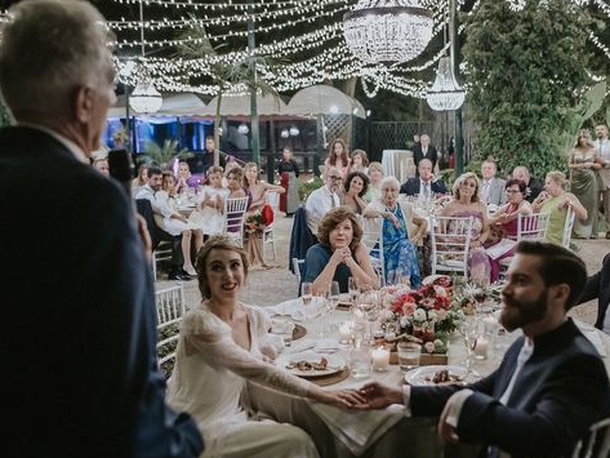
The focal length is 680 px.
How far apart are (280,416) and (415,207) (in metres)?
5.50

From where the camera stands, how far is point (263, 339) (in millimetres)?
2825

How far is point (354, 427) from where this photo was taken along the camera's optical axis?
234 cm

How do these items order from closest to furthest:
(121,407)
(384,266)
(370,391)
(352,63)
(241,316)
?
(121,407), (370,391), (241,316), (384,266), (352,63)

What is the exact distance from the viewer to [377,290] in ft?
11.9

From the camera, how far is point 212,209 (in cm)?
844

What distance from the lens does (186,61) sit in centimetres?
1296

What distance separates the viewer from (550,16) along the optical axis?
959 centimetres

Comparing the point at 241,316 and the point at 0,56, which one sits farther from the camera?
the point at 241,316

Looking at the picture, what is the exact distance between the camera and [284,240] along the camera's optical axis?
10910 millimetres

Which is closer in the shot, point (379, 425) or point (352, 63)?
point (379, 425)

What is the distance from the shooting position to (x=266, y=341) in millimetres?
2824

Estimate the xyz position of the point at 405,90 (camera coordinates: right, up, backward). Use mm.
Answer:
(2787, 3821, -18817)

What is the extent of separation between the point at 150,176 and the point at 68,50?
753cm

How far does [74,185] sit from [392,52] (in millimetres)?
4588

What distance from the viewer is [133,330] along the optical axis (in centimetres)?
111

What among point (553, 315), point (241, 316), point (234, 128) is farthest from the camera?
point (234, 128)

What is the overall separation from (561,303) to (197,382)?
134cm

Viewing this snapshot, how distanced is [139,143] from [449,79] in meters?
16.7

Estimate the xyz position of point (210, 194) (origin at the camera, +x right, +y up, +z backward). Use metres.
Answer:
(-1.19, 0.44, -8.70)

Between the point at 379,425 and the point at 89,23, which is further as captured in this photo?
the point at 379,425

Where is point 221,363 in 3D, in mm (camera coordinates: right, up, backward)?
(-302, -484, -2483)

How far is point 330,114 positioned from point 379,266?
1095 centimetres
